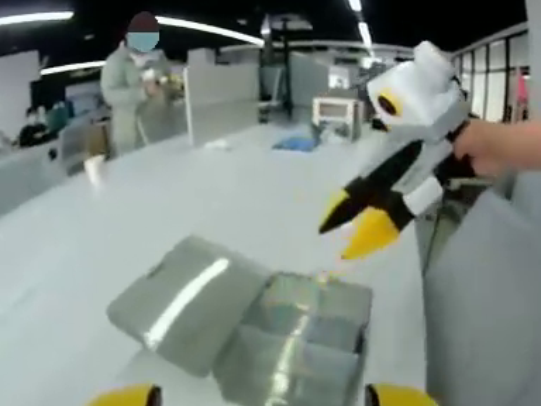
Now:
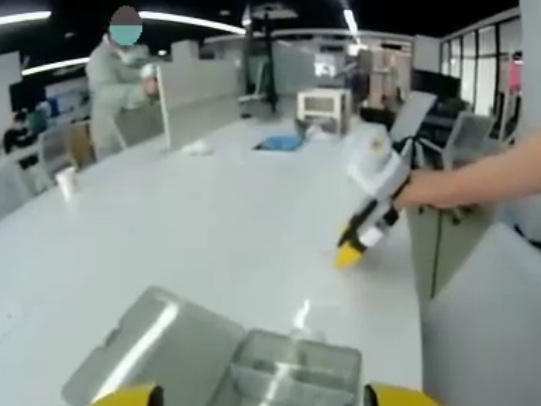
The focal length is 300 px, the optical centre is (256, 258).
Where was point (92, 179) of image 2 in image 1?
[117, 168]
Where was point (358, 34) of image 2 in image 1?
[372, 47]
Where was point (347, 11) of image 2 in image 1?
[362, 24]
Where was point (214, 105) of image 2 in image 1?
[234, 107]
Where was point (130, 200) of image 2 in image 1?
[157, 186]
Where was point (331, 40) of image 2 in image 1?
[346, 52]
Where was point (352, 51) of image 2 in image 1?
[366, 64]
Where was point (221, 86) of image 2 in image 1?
[241, 90]
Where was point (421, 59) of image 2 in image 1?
hidden
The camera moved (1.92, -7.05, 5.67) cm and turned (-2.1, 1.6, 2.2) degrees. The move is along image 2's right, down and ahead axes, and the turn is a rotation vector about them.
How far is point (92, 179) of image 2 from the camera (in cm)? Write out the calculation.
Match in image 1: (117, 168)
Lens distortion: too large to triangulate
Depth ~ 95.2 cm
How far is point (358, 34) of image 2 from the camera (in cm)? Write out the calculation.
Match in image 1: (372, 47)
Lens distortion: too large to triangulate
Depth ~ 408.4 cm
